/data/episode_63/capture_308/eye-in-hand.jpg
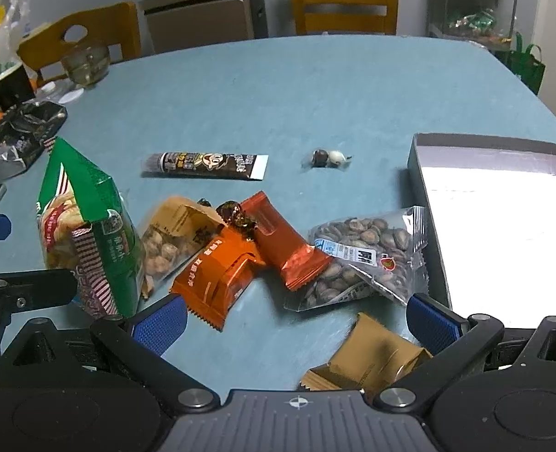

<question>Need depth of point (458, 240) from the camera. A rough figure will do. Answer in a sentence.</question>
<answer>It's 0.24 meters away.</answer>
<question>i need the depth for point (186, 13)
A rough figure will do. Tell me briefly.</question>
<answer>0.99 meters from the camera.</answer>
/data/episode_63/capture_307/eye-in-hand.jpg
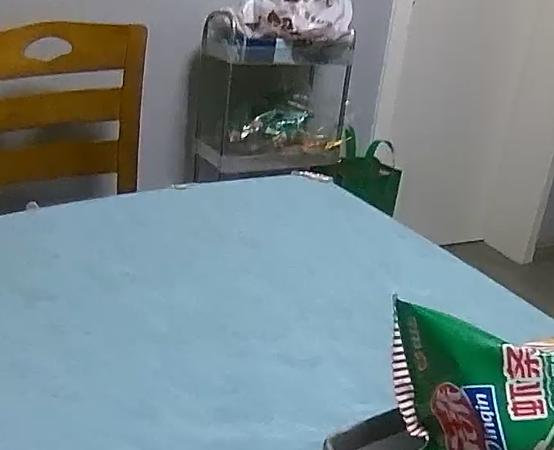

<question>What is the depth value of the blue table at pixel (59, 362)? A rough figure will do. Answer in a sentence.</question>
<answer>The depth is 0.34 meters.</answer>
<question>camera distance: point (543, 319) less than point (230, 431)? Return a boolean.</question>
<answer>False</answer>
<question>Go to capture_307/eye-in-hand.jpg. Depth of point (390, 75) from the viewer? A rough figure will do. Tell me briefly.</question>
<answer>Maybe 1.74 meters.</answer>
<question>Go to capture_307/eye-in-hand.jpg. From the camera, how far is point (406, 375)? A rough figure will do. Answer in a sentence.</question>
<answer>Point (406, 375) sits about 0.24 meters away.</answer>
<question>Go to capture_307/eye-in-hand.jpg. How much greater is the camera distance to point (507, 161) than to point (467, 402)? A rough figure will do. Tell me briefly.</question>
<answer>2.10 meters, approximately.</answer>
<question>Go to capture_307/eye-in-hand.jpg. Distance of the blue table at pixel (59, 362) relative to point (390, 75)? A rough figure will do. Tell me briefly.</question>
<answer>Looks like 1.56 meters.</answer>
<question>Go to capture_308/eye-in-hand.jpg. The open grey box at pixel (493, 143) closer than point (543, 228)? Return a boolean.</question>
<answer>False</answer>
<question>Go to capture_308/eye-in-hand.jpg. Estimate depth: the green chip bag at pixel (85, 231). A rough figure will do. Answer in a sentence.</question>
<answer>It's about 0.16 meters away.</answer>
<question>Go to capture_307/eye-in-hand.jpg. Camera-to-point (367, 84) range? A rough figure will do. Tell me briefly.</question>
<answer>1.72 meters, roughly.</answer>
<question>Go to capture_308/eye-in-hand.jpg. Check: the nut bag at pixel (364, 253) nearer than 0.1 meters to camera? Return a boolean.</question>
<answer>False</answer>
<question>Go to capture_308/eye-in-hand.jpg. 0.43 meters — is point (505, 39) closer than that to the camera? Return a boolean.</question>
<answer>False</answer>
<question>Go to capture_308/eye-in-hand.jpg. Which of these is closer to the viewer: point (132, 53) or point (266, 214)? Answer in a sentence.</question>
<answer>Pretty sure it's point (266, 214).</answer>
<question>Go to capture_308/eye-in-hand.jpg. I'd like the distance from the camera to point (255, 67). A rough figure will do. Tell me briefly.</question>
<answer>Close to 0.51 meters.</answer>
